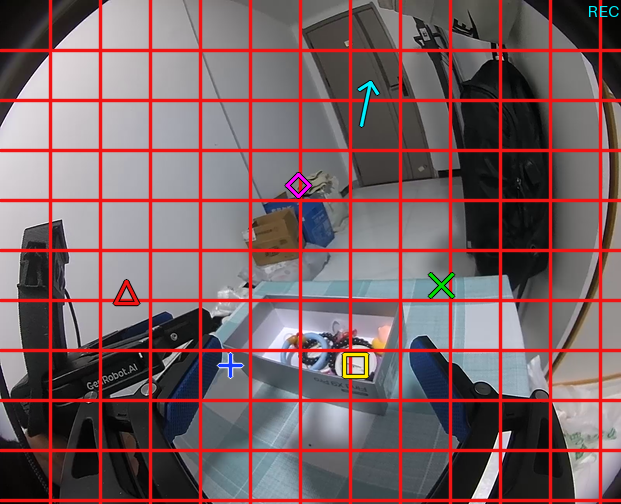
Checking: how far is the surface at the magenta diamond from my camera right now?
1.527 meters
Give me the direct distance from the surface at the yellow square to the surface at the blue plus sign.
0.185 meters
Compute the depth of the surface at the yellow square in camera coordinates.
0.222 meters
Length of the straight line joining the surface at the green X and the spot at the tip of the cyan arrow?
2.384 meters
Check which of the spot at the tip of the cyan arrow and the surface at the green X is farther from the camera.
the spot at the tip of the cyan arrow
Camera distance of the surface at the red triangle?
0.747 meters
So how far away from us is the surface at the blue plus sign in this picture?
0.304 meters
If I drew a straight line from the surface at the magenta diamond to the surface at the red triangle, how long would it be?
1.211 meters
